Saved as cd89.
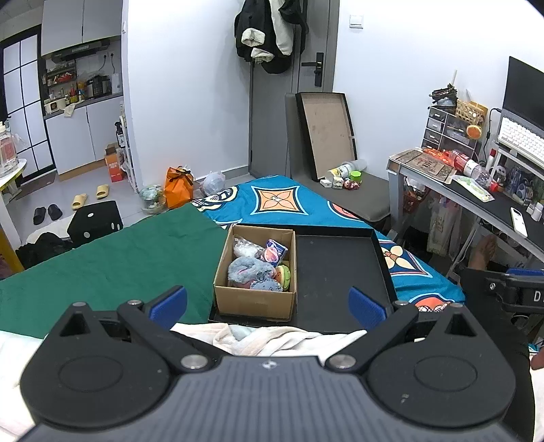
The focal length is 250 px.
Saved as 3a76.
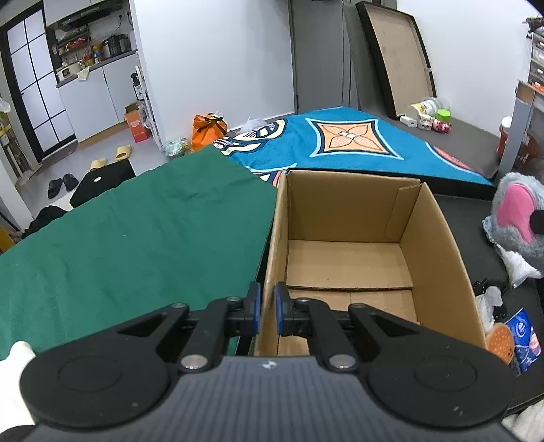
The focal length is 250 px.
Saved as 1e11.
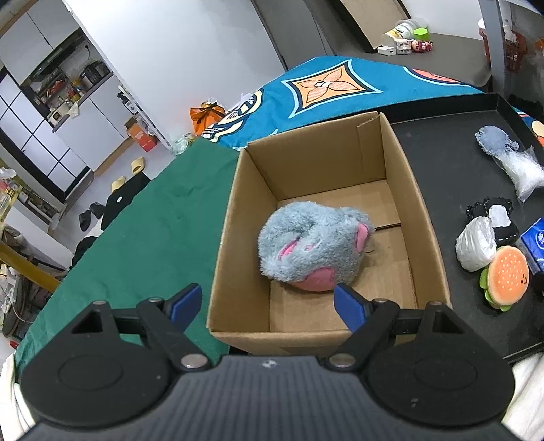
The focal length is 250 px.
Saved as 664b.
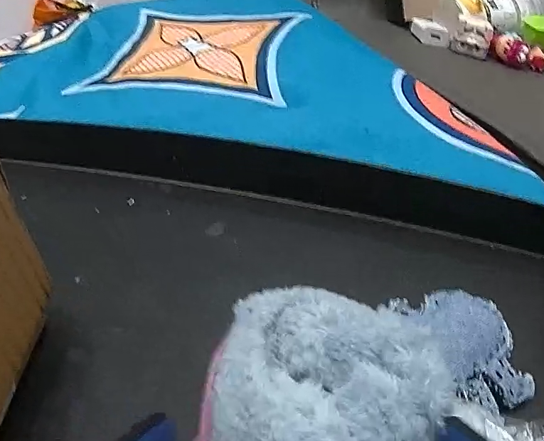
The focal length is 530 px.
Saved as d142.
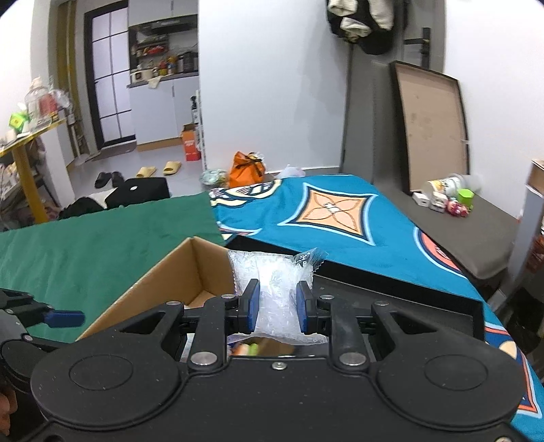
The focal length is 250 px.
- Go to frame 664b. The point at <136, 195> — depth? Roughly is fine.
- About 12 inches from the camera.
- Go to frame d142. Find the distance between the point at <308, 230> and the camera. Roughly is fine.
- The point at <308, 230> sits about 19 inches away.
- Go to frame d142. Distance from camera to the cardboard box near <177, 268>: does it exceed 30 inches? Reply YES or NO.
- NO
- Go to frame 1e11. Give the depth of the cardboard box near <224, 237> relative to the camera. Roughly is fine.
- The camera is 8 inches from the cardboard box near <224, 237>.
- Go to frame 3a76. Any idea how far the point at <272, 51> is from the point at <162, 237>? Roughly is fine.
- Looks like 57 inches.
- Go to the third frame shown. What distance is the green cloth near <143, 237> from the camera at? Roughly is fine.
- 17 inches or so.
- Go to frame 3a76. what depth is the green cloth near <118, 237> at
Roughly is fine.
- Close to 14 inches.
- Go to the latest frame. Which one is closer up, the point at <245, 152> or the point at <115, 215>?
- The point at <115, 215> is closer.
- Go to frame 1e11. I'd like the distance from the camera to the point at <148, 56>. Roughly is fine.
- 40 inches from the camera.
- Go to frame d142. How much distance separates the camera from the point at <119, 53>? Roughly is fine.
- Estimated at 79 inches.
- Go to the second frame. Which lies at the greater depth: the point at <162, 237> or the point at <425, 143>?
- It would be the point at <425, 143>.
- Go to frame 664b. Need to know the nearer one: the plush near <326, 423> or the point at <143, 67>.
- Should be the plush near <326, 423>.
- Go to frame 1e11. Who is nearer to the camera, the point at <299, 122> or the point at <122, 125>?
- Going with the point at <299, 122>.
